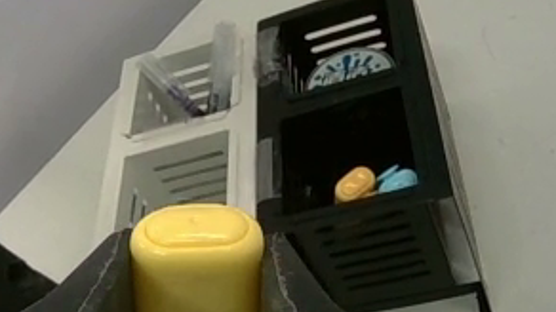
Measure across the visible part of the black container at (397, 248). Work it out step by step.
Real span ≈ 20.8 cm
Edge pixels: (317, 3), (384, 308)
Span in the image = √((384 - 317)² + (308 - 3)²) = 312 px
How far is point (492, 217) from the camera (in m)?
0.51
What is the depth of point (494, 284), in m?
0.48
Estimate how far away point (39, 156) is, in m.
0.79
